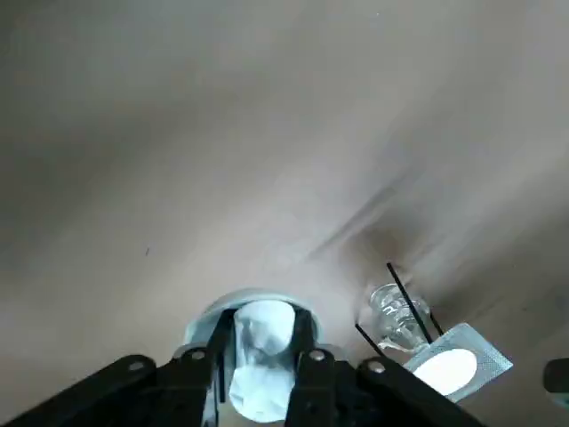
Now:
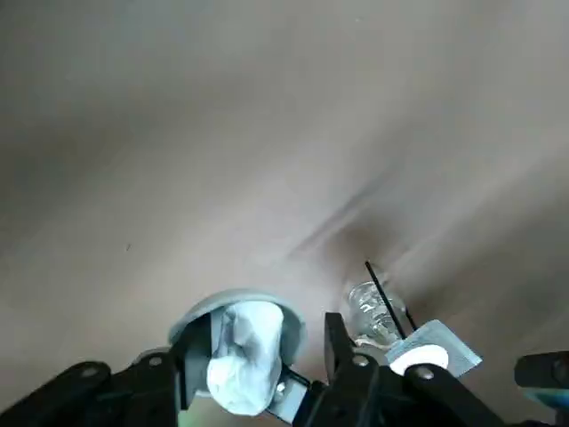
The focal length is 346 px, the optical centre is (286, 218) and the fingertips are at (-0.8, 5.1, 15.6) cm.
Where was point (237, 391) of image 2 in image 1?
[264, 398]
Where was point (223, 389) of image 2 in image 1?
[247, 396]
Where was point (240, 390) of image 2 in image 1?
[266, 396]
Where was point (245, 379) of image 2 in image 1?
[270, 384]
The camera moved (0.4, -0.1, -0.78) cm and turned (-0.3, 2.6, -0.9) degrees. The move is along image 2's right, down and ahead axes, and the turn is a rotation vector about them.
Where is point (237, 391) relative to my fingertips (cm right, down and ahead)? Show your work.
Same point in image 1: (264, 398)
Lens distortion: small
Without the rotation = (264, 398) rotated by (0.3, -2.6, 0.9) degrees = (245, 396)
Shift in x = 245 - 237 = 8 px, too small to triangulate
Estimated depth ~ 15.1 cm
Right of the camera = (x - centre x) * depth / focal length = (237 - 286) * 15.1 / 346 = -2.1 cm
Down from the camera = (y - centre y) * depth / focal length = (391 - 218) * 15.1 / 346 = 7.5 cm
Offset = (right, down, depth) - fingertips = (-2.1, 7.5, 15.1) - (-0.8, 5.1, 15.6) = (-1.3, 2.4, -0.5) cm
Would closing now pinch that exact spot? no
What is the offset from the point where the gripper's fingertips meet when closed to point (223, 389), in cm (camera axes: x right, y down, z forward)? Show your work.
Same point in image 1: (247, 396)
Lens distortion: small
Without the rotation = (247, 396) rotated by (0.3, -2.6, 0.9) degrees = (228, 394)
Shift in x = 228 - 223 = 5 px, too small to triangulate
Estimated depth ~ 14.9 cm
Right of the camera = (x - centre x) * depth / focal length = (223 - 286) * 14.9 / 346 = -2.7 cm
Down from the camera = (y - centre y) * depth / focal length = (389 - 218) * 14.9 / 346 = 7.4 cm
Offset = (right, down, depth) - fingertips = (-2.7, 7.4, 14.9) - (-0.8, 5.1, 15.6) = (-1.9, 2.3, -0.7) cm
Would closing now pinch that exact spot? no
